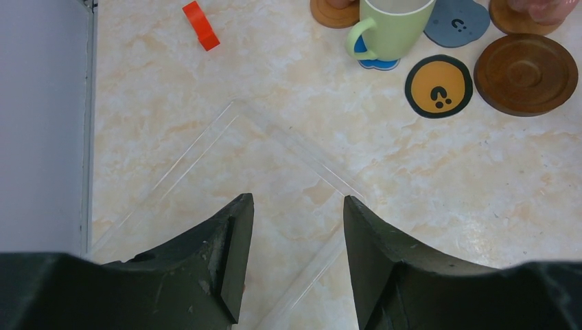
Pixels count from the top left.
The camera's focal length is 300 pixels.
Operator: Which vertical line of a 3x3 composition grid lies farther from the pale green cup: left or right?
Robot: left
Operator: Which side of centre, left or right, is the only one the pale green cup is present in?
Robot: right
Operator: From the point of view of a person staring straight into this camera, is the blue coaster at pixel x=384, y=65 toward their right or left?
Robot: left
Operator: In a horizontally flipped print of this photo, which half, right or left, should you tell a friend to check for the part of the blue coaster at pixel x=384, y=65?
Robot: left
